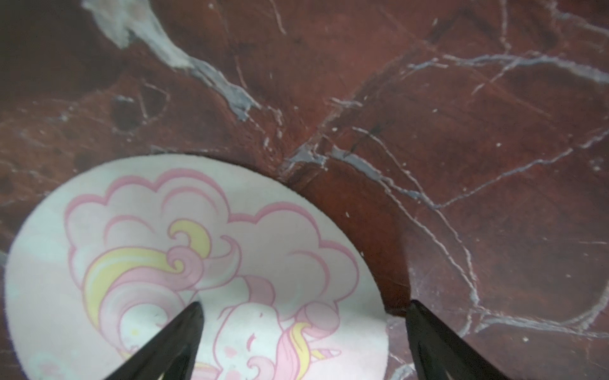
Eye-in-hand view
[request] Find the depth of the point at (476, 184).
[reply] 8.3 centimeters
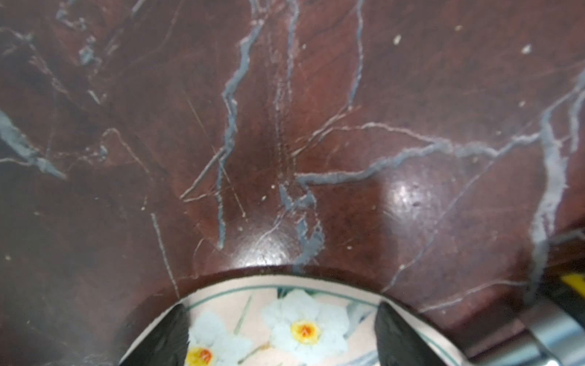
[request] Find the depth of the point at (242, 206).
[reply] 8.8 centimeters
